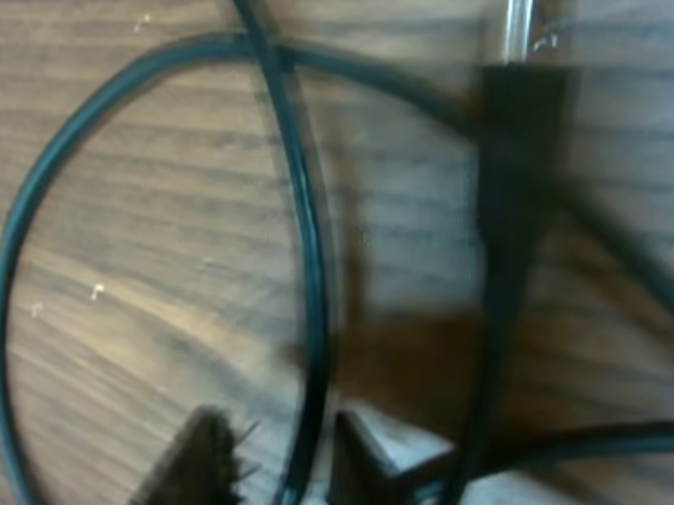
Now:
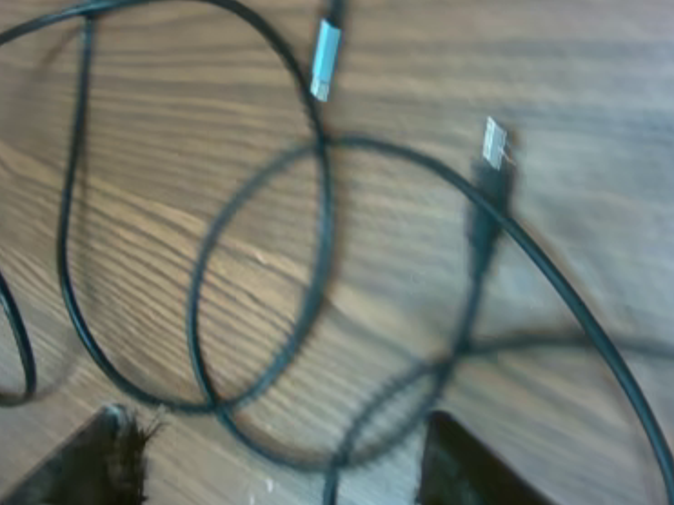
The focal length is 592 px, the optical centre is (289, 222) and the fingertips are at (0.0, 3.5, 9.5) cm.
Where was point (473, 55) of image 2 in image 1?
out of view
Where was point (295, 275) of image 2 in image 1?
[157, 313]
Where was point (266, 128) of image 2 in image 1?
[78, 40]
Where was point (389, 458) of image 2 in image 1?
out of view
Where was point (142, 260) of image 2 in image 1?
out of view
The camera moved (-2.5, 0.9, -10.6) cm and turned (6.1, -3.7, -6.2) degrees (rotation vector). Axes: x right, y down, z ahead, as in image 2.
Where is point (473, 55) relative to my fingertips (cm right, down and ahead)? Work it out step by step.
Same point in image 1: out of view, so can't triangulate
Estimated depth ≈ 20.6 cm
Right of the camera = (x − centre x) × depth / focal length = (473 − 289) × 20.6 / 592 = 6.4 cm
Down from the camera = (y − centre y) × depth / focal length = (55 − 222) × 20.6 / 592 = -5.8 cm
Offset = (right, down, depth) − fingertips = (6.4, -5.8, 20.6) − (0.0, 3.5, 9.5) = (6.4, -9.3, 11.1) cm
Between the fingers? no
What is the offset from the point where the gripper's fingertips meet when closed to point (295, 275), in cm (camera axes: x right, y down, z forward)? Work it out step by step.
Same point in image 1: (157, 313)
Lens distortion: small
Corrected for the turn = (157, 313) rotated by (-6.1, 3.7, 6.2) degrees = (182, 364)
Parallax in x = 182 − 295 = -113 px
Pixels from centre = 182 − 289 = -107 px
Depth = (focal length × move right − pixels from centre × move ahead) / parallax = (592 × (-2.5) − (-107) × (-10.6)) / (-113) = (-1480 − 1134.2) / (-113) = -2614.2 / (-113) = 23.1 cm
Right of the camera = (x − centre x) × depth / focal length = (295 − 289) × 23.1 / 592 = 0.2 cm
Down from the camera = (y − centre y) × depth / focal length = (275 − 222) × 23.1 / 592 = 2.1 cm
Offset = (right, down, depth) − fingertips = (0.2, 2.1, 23.1) − (0.0, 3.5, 9.5) = (0.2, -1.4, 13.6) cm
Between the fingers? no
